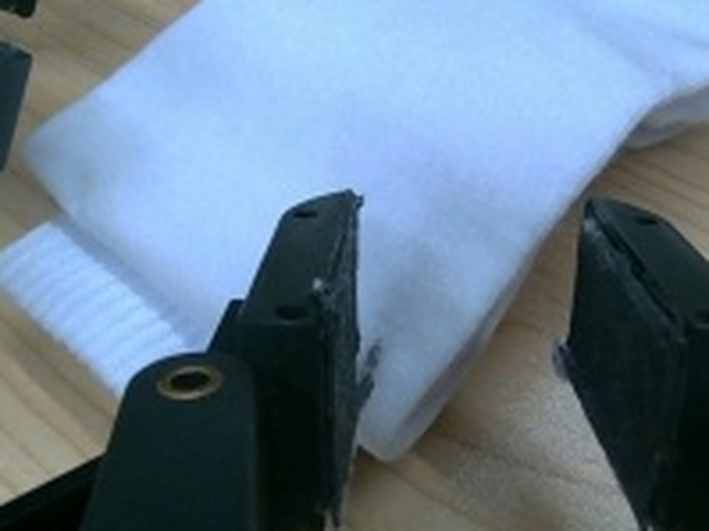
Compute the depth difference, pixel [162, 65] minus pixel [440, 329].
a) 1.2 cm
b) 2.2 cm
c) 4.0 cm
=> c) 4.0 cm
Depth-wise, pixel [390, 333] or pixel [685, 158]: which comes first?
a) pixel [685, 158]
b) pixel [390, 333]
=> b) pixel [390, 333]
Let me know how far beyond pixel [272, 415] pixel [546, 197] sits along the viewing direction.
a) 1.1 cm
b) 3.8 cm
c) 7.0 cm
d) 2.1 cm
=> b) 3.8 cm
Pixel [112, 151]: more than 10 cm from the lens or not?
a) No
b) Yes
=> b) Yes
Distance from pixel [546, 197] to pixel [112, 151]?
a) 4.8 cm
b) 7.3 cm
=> b) 7.3 cm
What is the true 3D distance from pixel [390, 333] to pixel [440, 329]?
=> 0.7 cm
